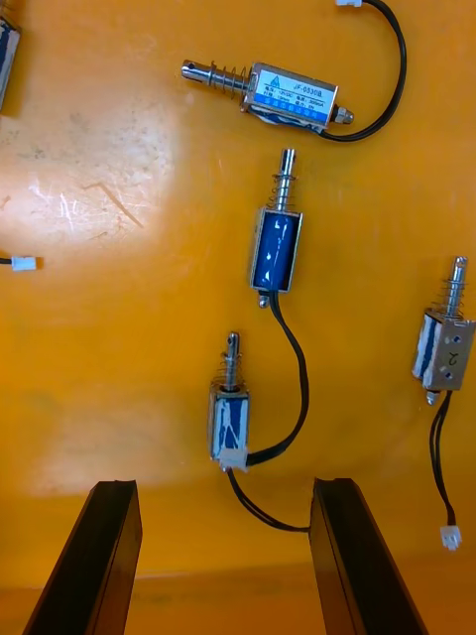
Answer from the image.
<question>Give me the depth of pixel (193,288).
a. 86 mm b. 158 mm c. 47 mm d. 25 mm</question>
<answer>b</answer>
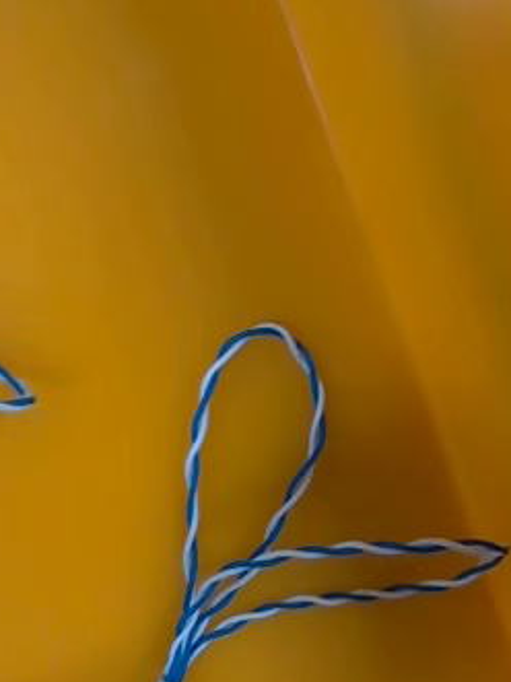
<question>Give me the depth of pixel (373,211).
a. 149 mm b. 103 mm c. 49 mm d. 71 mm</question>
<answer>a</answer>
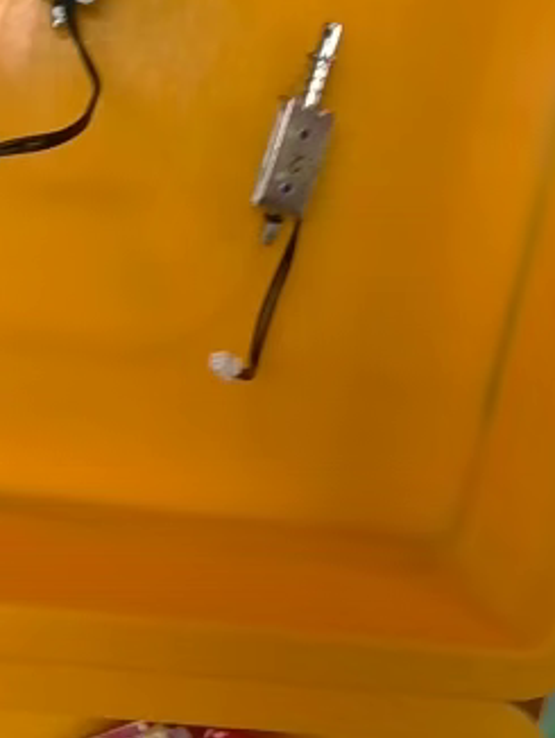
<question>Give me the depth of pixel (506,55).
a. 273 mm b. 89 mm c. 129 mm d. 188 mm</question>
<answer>a</answer>
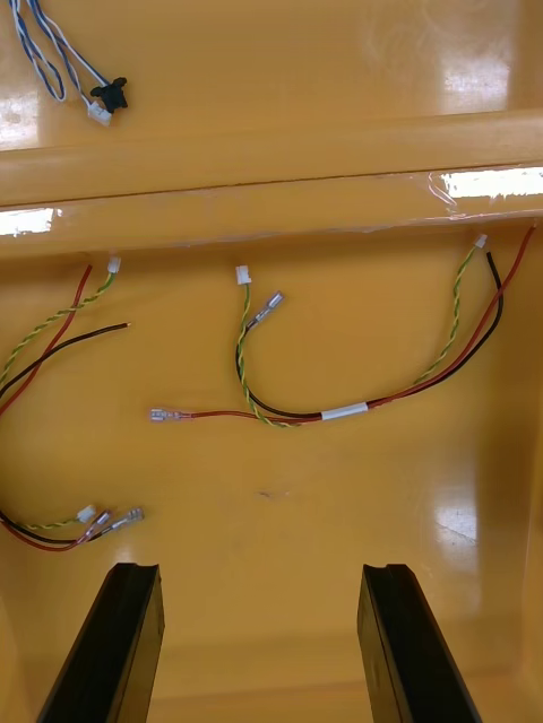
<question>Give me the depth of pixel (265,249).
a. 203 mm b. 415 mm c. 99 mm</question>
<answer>a</answer>
